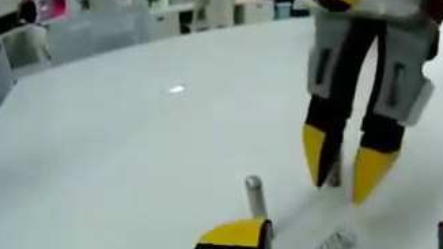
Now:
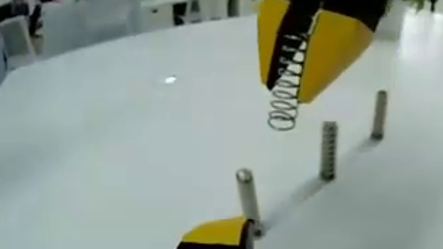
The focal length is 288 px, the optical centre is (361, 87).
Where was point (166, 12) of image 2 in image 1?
[172, 20]
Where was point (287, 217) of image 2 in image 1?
[295, 221]
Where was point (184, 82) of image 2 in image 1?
[191, 90]
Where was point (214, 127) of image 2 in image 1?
[222, 135]
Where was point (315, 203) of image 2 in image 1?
[322, 208]
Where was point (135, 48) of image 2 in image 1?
[142, 57]
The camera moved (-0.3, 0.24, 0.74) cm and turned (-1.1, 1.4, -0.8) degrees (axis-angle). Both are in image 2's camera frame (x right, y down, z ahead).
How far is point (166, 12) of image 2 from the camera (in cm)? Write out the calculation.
Match in image 1: (172, 20)
Lens distortion: too large to triangulate
Depth ≈ 218.8 cm
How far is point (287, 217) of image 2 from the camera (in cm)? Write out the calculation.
Match in image 1: (295, 221)
Lens distortion: too large to triangulate
Depth ≈ 21.0 cm
